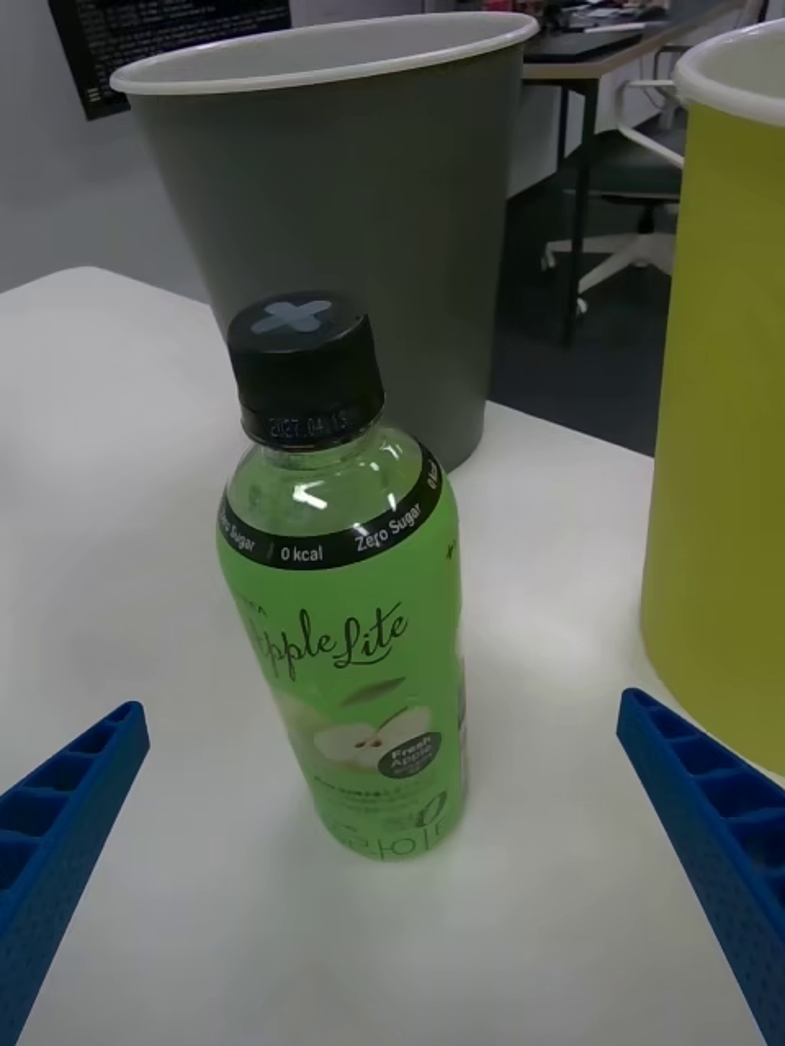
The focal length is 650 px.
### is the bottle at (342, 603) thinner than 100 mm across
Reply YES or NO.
YES

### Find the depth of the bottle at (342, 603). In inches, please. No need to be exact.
6

